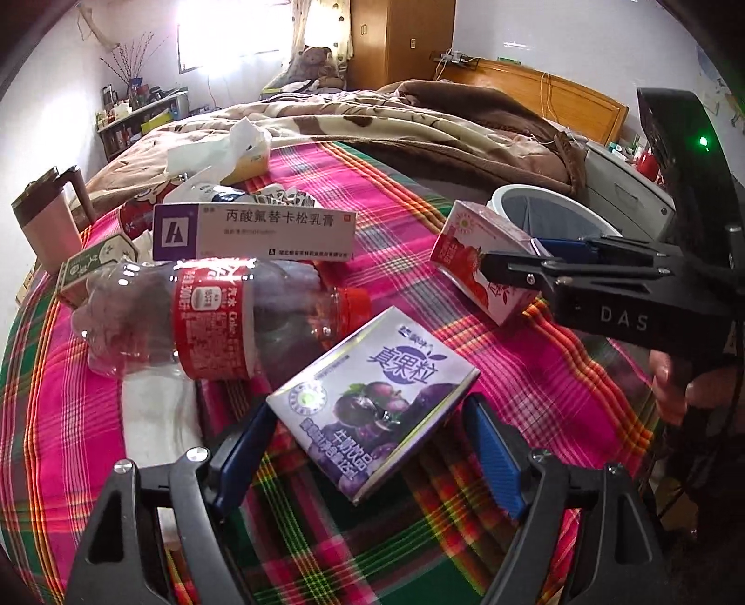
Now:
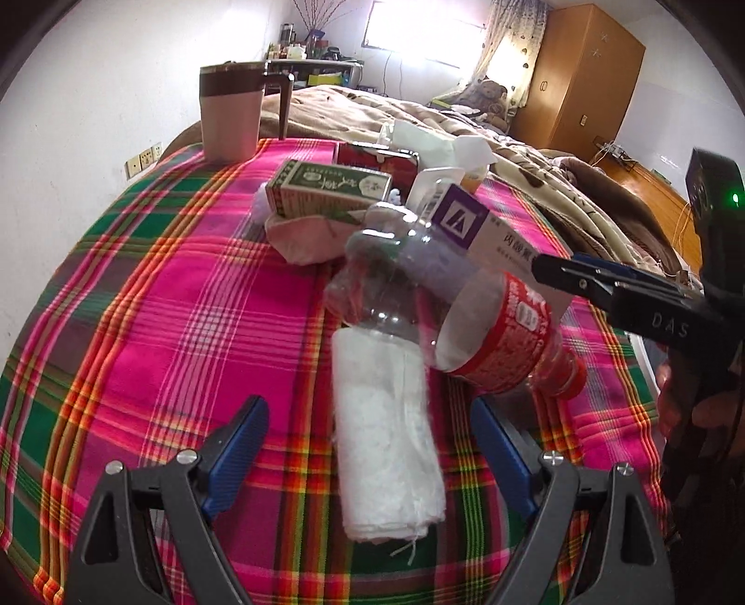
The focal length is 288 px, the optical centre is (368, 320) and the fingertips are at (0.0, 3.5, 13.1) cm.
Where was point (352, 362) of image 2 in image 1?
[126, 407]
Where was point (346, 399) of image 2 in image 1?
[126, 437]
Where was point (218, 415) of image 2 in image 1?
[94, 482]
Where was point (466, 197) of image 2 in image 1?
[173, 208]
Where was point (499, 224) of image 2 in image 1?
[215, 208]
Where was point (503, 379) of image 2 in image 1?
[226, 367]
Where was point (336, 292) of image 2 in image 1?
[94, 356]
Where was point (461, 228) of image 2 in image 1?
[181, 237]
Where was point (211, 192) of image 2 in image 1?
[54, 306]
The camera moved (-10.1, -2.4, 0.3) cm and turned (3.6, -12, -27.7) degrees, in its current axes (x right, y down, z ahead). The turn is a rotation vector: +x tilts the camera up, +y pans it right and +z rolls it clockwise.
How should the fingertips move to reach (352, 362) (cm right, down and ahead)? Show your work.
Same point in image 1: (126, 407)
Lens distortion: too large to triangulate
Estimated depth ≈ 12.5 cm
Right of the camera = (x − centre x) × depth / focal length = (352 − 368) × 12.5 / 288 = -0.7 cm
Down from the camera = (y − centre y) × depth / focal length = (362 − 320) × 12.5 / 288 = 1.8 cm
From the fingertips = (right, down, depth) − fingertips = (-0.7, 1.8, 12.5) − (0.0, 3.5, 13.1) = (-0.7, -1.7, -0.6) cm
Would closing now pinch that exact spot? maybe
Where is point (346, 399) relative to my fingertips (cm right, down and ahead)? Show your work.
Same point in image 1: (126, 437)
Lens distortion: too large to triangulate
Estimated depth ≈ 11.2 cm
Right of the camera = (x − centre x) × depth / focal length = (346 − 368) × 11.2 / 288 = -0.9 cm
Down from the camera = (y − centre y) × depth / focal length = (399 − 320) × 11.2 / 288 = 3.1 cm
From the fingertips = (right, down, depth) − fingertips = (-0.9, 3.1, 11.2) − (0.0, 3.5, 13.1) = (-0.9, -0.4, -1.9) cm
Would closing now pinch that exact spot? yes
